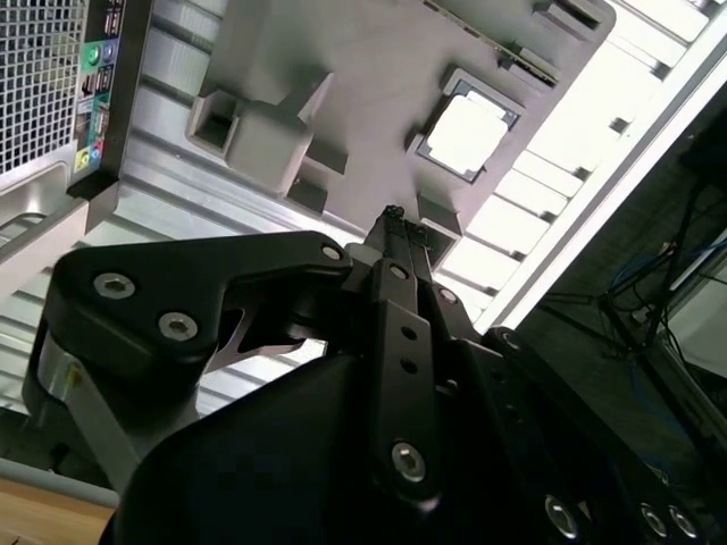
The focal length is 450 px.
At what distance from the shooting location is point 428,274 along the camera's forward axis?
0.442 feet

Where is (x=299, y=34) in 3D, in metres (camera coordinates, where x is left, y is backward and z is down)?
(0.040, -0.287, -0.151)

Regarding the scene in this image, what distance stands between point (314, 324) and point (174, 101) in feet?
0.902

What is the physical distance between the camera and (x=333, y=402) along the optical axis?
0.076m

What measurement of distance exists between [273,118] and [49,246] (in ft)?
0.609

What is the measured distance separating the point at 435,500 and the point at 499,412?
2.6cm

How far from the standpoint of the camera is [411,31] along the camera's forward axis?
283 mm

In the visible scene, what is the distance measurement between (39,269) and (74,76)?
11.6 cm

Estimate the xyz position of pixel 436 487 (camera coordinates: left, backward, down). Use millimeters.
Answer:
(-10, -62, 30)

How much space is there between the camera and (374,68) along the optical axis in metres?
0.295

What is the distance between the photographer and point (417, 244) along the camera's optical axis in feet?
0.500

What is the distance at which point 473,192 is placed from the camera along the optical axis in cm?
33.8

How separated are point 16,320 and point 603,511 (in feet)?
1.688

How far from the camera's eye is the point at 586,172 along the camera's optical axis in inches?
13.17

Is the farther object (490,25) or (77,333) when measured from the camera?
(490,25)

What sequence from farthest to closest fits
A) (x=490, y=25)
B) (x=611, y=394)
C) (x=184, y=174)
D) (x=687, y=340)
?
(x=611, y=394), (x=687, y=340), (x=184, y=174), (x=490, y=25)

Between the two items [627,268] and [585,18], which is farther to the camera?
[627,268]

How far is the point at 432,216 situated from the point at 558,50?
131mm

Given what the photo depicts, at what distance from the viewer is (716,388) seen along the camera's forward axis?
4.792 ft

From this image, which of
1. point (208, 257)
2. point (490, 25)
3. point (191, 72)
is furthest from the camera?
point (191, 72)

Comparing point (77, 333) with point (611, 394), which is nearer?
point (77, 333)

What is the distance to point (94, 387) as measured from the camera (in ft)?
0.226

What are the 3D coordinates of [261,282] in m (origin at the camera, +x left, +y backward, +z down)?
(0.021, -0.095, 0.002)
